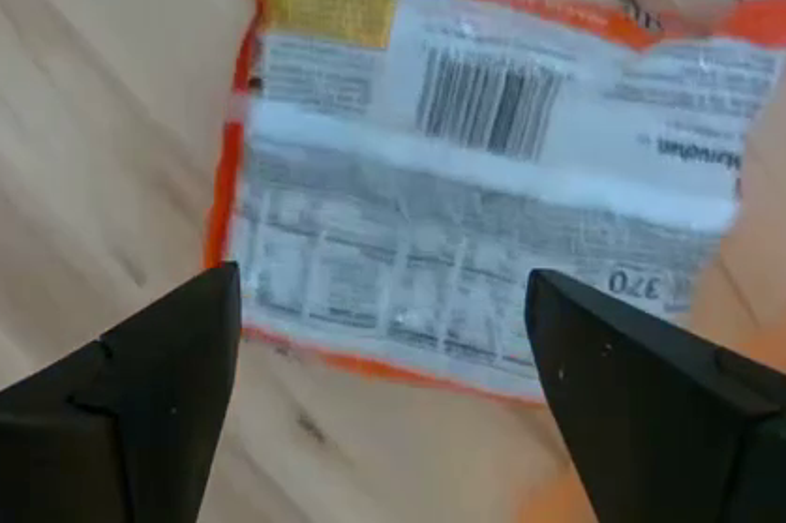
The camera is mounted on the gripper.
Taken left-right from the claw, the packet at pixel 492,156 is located 3 centimetres to the right.
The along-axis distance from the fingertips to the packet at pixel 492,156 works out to 4 centimetres.
